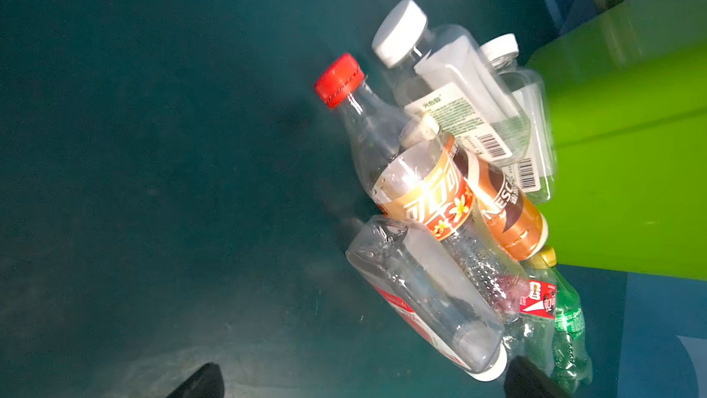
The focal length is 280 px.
In the image, the sideways direction away from the white cap at (401, 29) for the gripper is left.
The vertical direction in the picture that takes the white cap at (401, 29) to the orange label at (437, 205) is down.
Side of the orange label the gripper is on (as seen in the image): left
